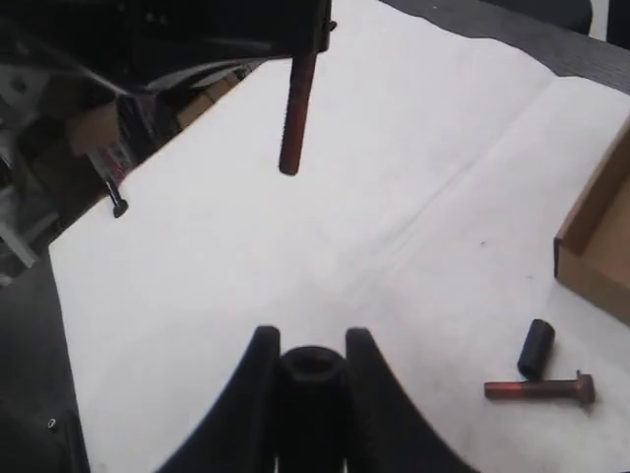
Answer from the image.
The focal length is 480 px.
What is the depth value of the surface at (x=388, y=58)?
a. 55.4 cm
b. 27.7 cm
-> a. 55.4 cm
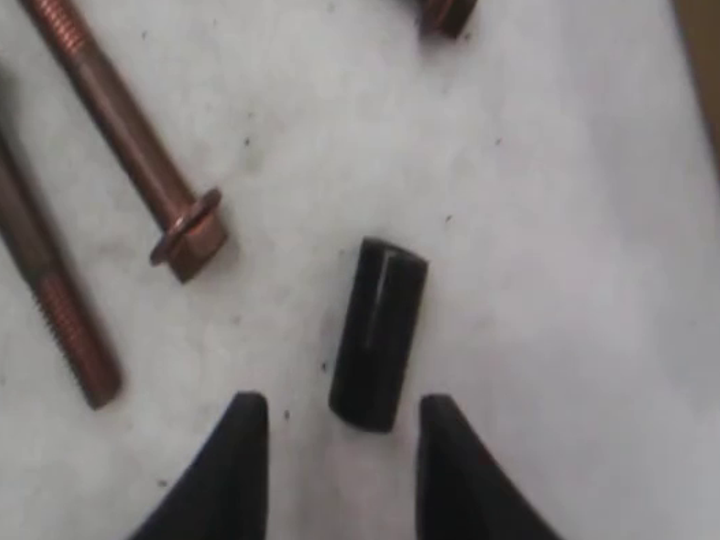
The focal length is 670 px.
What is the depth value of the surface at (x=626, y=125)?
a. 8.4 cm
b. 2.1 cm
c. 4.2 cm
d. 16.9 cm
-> d. 16.9 cm
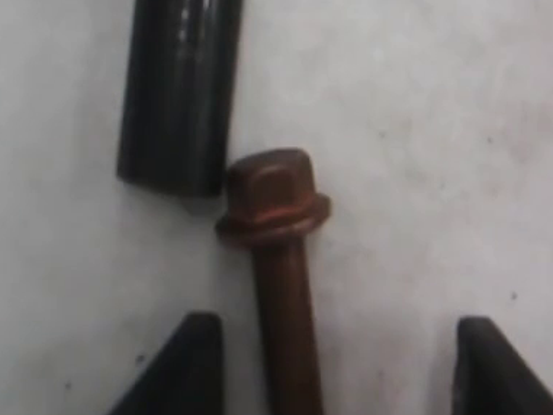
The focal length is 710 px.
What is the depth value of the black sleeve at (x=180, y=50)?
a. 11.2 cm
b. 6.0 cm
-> a. 11.2 cm
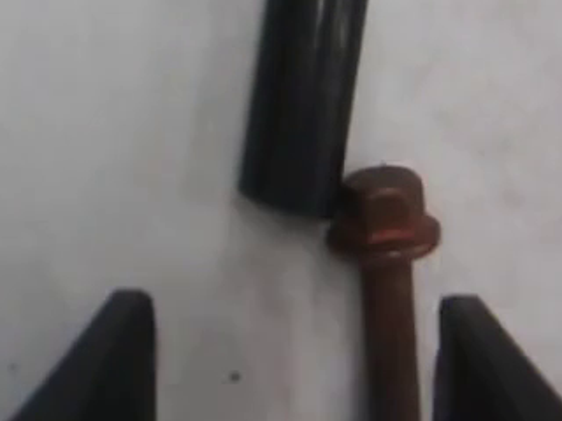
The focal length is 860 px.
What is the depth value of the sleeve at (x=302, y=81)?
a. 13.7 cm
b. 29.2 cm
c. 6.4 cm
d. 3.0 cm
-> a. 13.7 cm
